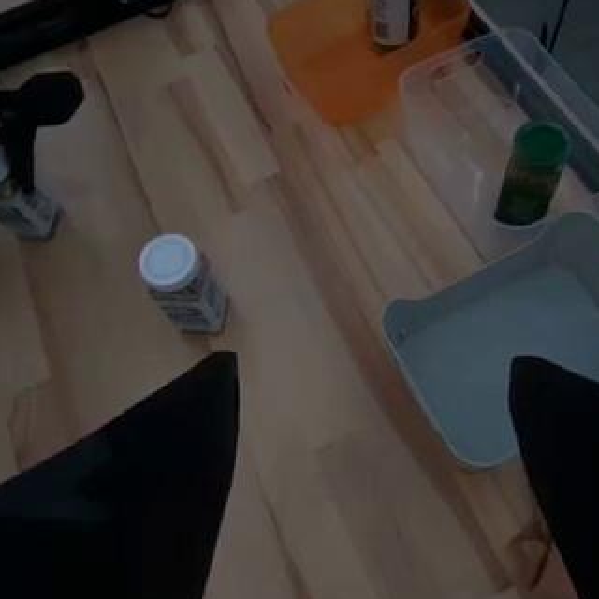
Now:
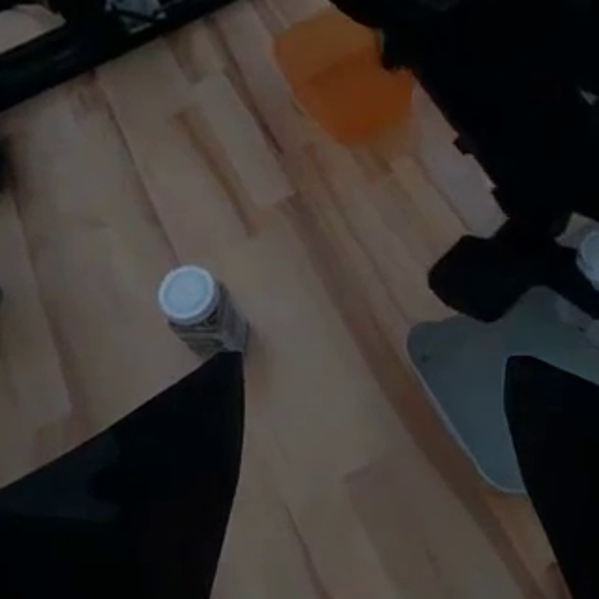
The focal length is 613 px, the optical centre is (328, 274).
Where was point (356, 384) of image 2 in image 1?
[332, 360]
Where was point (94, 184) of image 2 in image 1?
[80, 152]
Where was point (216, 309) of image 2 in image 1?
[196, 278]
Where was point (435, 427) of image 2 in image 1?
[407, 404]
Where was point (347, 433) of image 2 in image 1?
[321, 407]
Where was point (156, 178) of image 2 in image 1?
[143, 150]
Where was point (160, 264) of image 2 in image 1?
[142, 232]
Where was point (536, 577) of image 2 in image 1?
[498, 552]
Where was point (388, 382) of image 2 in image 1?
[364, 359]
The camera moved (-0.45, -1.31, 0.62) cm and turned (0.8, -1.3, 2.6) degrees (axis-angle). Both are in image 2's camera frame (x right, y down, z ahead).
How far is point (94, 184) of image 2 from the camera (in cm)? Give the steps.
Match in image 1: (80, 152)
Lens distortion: small
With the camera's turn undone = (80, 152) rotated by (-0.8, 1.3, -2.6) degrees = (92, 173)
Parallax in y = 173 - 184 = -11 px
Pixels from centre = 173 - 274 = -101 px
Depth = (focal length * move down - pixels from centre * move ahead) / parallax = (613 * (-1.31) - (-101) * 0.62) / (-11) = (-803.03 - (-62.62)) / (-11) = -740.41 / (-11) = 67.3 cm
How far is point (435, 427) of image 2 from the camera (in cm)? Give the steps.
Match in image 1: (407, 404)
Lens distortion: small
With the camera's turn undone = (407, 404) rotated by (-0.8, 1.3, -2.6) degrees = (427, 409)
Parallax in y = 409 - 427 = -18 px
Pixels from centre = 409 - 274 = 135 px
Depth = (focal length * move down - pixels from centre * move ahead) / parallax = (613 * (-1.31) - 135 * 0.62) / (-18) = (-803.03 - 83.7) / (-18) = -886.73 / (-18) = 49.3 cm
